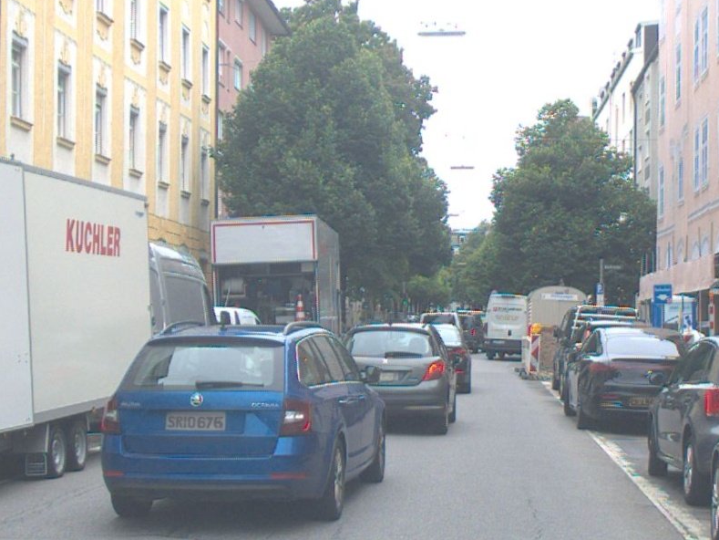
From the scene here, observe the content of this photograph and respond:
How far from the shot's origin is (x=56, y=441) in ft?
47.2

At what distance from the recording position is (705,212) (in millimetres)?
47196

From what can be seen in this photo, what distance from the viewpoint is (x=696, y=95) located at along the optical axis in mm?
49369

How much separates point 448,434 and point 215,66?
134ft

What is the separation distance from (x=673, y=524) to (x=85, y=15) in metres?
31.4

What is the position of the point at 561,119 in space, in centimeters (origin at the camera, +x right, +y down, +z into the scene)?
(972, -684, 7070)

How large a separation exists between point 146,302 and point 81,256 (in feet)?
8.17

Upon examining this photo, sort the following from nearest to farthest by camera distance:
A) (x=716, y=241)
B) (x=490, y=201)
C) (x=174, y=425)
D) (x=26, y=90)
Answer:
(x=174, y=425)
(x=26, y=90)
(x=716, y=241)
(x=490, y=201)

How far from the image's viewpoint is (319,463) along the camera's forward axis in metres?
10.5

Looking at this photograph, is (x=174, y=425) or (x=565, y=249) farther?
(x=565, y=249)

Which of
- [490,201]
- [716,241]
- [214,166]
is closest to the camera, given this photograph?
[716,241]

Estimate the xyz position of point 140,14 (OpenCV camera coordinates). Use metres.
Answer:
(-6.86, -7.64, 46.71)

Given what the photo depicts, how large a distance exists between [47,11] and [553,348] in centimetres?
1648

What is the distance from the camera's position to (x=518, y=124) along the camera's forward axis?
71355 millimetres

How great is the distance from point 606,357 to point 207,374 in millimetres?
12012

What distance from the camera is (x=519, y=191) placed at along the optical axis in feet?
223

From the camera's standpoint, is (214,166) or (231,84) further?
(231,84)

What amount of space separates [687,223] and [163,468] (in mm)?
43691

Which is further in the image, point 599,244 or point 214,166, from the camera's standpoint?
point 599,244

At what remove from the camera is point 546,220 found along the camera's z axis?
66653 millimetres

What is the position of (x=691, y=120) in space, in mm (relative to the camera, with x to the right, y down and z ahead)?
(11591, -4969, 51400)

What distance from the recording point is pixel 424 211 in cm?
6534

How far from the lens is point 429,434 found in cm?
1974
